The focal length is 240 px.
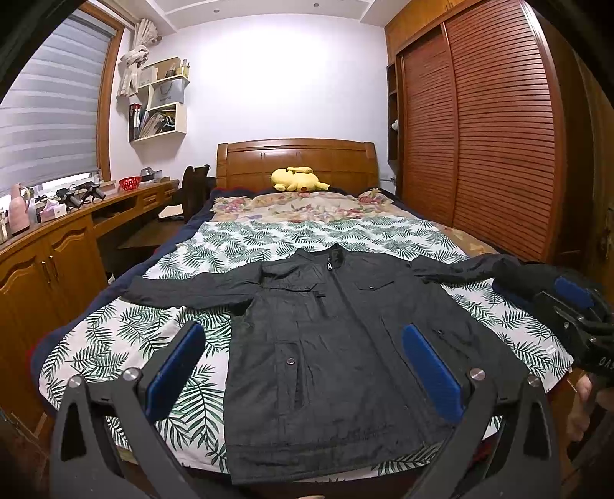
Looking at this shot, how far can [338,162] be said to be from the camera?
6.521ft

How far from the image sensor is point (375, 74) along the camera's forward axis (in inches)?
69.12

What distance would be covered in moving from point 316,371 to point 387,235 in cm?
80.4

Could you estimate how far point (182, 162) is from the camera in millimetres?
1920

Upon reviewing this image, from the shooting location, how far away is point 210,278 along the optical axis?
0.626m

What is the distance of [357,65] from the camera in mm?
1717

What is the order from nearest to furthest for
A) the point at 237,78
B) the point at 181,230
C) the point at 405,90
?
1. the point at 181,230
2. the point at 405,90
3. the point at 237,78

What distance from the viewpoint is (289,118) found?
6.231ft

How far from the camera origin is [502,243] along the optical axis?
0.796 meters

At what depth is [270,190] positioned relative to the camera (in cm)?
180.6

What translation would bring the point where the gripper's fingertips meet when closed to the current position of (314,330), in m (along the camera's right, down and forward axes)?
(0.018, 0.113, 0.319)

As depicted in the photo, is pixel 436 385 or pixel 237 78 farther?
pixel 237 78

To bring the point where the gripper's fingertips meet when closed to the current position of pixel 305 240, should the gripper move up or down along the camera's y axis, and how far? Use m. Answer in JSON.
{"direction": "up", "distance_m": 0.099}

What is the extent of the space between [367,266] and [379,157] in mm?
1780

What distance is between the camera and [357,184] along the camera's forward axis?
2.037m

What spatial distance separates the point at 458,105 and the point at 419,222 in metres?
0.754

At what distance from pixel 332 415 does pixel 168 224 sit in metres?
1.645

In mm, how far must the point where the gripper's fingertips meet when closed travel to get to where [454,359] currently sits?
83

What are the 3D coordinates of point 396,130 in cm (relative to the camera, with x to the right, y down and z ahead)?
(77.7, -105.9, 169.2)

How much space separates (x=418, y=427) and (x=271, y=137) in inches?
87.05

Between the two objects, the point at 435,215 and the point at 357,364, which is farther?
the point at 435,215

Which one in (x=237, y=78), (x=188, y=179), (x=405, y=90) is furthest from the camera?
(x=237, y=78)

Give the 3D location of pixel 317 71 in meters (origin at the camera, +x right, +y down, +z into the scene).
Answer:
(0.116, -1.737, 1.735)

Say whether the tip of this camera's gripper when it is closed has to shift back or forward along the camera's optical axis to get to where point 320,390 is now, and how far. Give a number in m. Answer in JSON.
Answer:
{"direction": "forward", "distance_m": 0.167}

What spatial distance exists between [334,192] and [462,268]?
1.320 metres

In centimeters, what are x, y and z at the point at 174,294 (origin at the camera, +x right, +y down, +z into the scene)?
(-34.5, 10.4, 55.1)

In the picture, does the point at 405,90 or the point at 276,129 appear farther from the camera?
the point at 276,129
